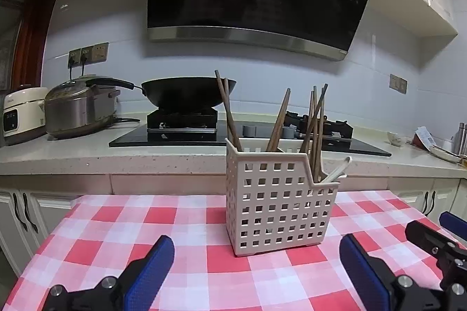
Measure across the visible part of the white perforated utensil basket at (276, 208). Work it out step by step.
True size ≈ 16.2 cm
Edge pixels: (282, 139), (282, 249)
Size in pixels = 249 − 139 = 110 px
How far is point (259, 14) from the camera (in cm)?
67.7
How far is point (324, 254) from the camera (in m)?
0.298
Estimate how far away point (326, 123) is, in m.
0.706
